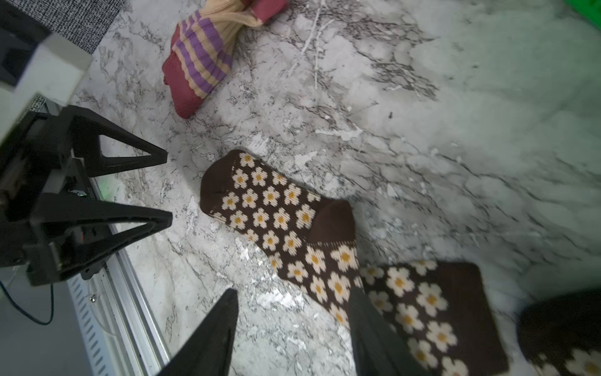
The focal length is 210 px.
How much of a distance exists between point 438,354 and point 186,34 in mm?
381

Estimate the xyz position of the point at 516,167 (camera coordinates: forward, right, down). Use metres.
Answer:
(0.166, 0.177, -0.011)

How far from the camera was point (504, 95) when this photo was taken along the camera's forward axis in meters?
0.176

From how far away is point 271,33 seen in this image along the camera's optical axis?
0.899 ft

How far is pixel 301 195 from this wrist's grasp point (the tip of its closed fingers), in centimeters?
12.7

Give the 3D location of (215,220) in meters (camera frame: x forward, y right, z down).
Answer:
(0.258, -0.095, 0.043)

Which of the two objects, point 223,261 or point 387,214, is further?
point 223,261

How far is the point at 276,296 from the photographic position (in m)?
0.216

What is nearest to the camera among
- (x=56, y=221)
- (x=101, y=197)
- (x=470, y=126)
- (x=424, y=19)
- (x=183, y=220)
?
(x=56, y=221)

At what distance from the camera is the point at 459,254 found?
170mm

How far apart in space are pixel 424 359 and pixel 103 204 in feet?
0.872

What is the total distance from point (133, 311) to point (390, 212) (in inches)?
13.43

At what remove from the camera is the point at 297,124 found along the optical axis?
0.240m

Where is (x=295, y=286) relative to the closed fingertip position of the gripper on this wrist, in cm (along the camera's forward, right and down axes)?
(11.5, 0.2, 4.7)

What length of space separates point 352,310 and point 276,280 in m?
0.143

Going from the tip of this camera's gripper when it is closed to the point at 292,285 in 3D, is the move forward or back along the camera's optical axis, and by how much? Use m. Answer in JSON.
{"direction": "forward", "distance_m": 0.117}

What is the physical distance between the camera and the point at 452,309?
163 millimetres

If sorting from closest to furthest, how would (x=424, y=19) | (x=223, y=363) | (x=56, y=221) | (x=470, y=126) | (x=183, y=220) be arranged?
1. (x=223, y=363)
2. (x=56, y=221)
3. (x=470, y=126)
4. (x=424, y=19)
5. (x=183, y=220)

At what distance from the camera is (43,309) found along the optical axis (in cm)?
33.9

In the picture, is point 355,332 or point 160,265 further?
point 160,265

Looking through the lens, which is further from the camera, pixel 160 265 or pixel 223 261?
pixel 160 265

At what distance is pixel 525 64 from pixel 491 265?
15.7cm

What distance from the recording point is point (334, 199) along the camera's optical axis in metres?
0.211

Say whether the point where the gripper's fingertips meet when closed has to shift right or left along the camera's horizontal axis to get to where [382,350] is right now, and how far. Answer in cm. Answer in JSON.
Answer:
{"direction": "right", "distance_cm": 2.6}

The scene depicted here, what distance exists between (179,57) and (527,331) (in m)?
0.404

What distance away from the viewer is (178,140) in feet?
0.993

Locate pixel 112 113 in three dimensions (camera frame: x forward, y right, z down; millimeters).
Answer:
(371, -318, -112)
